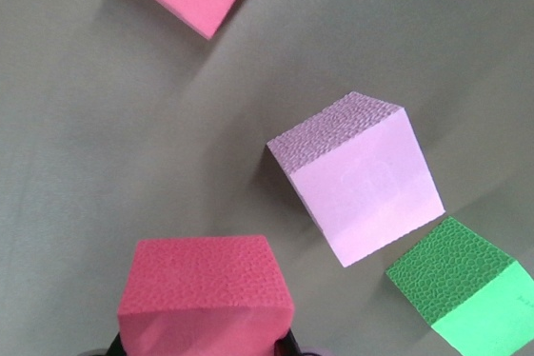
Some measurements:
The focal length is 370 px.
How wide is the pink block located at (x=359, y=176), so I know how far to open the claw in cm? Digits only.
6.0

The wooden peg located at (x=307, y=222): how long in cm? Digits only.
not found

